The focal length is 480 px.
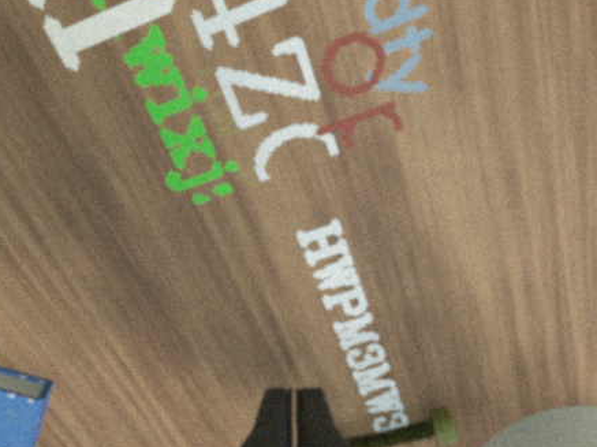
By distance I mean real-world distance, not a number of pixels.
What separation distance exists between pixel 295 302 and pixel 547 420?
0.339 ft

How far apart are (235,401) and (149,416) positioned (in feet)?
0.102

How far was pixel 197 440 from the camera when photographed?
17.1 centimetres

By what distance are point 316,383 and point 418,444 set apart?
5.1 cm

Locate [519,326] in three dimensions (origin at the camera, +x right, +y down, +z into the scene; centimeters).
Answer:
(7.2, 3.3, 15.6)

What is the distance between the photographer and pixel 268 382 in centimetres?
16.1

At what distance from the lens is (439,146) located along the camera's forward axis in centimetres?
12.9

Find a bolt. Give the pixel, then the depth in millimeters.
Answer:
(407,432), 164 millimeters

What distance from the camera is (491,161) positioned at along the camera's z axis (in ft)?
0.431

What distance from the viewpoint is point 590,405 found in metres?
0.173

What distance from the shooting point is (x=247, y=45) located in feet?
0.381

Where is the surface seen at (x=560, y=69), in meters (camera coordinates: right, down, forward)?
(0.064, -0.037, 0.122)

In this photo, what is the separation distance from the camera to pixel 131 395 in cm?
16.1

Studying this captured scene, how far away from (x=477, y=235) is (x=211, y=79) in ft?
0.279

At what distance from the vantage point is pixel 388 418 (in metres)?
0.171
